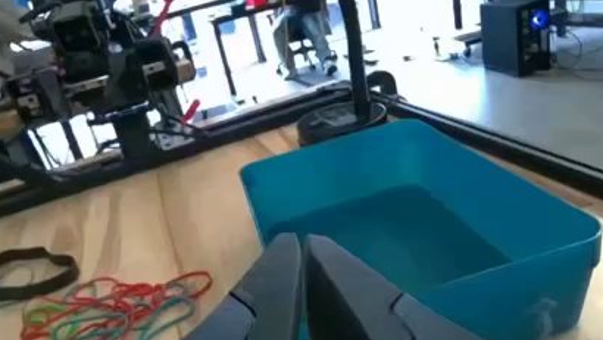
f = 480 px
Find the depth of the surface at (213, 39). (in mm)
4331 mm
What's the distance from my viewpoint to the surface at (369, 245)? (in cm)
42.2 cm
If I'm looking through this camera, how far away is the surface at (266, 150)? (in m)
0.698 m
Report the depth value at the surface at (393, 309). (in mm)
72 mm
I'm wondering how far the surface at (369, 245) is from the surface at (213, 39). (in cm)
419.6 cm
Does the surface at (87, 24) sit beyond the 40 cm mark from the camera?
Yes
